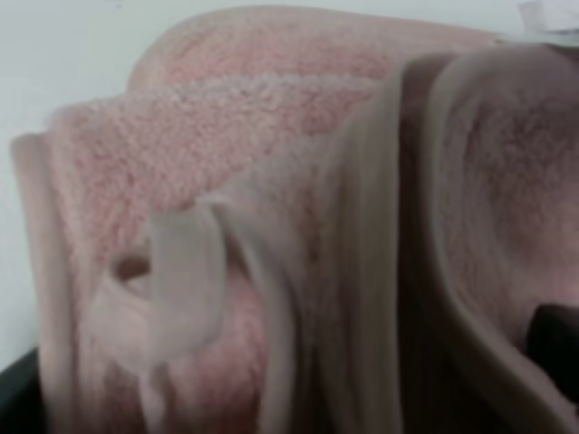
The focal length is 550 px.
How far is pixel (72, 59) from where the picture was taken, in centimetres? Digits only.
12.0

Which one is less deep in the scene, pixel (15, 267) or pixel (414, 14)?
pixel (15, 267)

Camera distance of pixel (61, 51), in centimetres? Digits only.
11.9

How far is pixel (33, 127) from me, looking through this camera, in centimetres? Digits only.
11.7

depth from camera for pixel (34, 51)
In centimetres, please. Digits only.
11.7

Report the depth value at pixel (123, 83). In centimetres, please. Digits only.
12.3

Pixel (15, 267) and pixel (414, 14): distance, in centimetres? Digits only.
11.2

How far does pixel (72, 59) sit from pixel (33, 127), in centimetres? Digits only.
1.7

